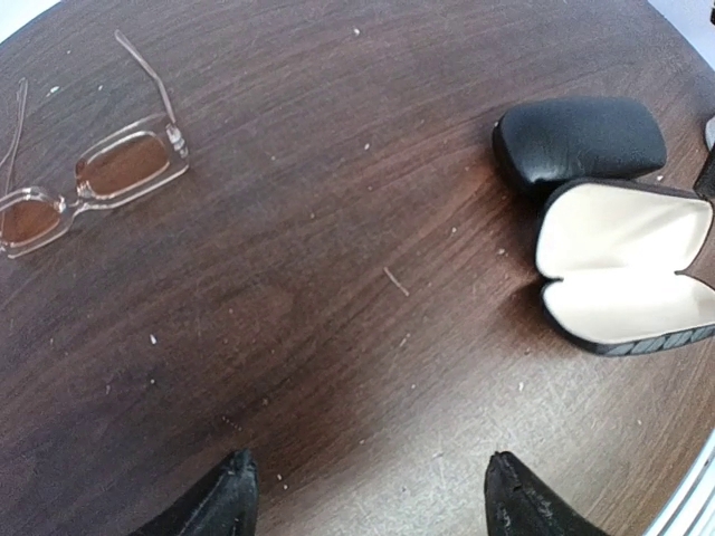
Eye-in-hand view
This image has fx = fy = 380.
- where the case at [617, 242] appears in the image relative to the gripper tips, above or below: above
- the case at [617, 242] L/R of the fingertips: right
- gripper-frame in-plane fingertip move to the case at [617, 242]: 14.5 cm to the right, 2.9 cm up
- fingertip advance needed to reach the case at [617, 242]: 11.9 cm
